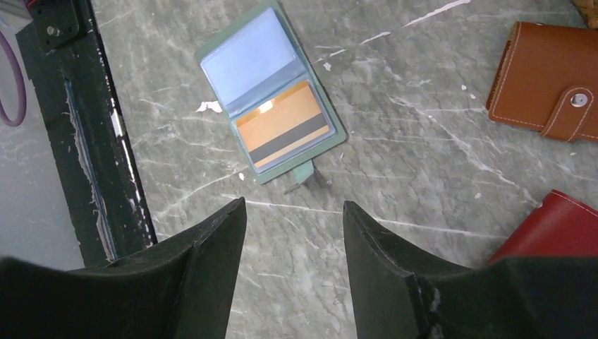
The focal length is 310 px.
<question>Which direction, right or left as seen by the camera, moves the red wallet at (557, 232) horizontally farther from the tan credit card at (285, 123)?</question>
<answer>Right</answer>
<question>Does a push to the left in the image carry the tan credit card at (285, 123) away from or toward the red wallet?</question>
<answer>Away from</answer>
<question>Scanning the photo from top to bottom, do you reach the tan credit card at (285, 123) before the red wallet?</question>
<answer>Yes</answer>
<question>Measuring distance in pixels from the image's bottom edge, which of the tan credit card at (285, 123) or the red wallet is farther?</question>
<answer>The tan credit card</answer>
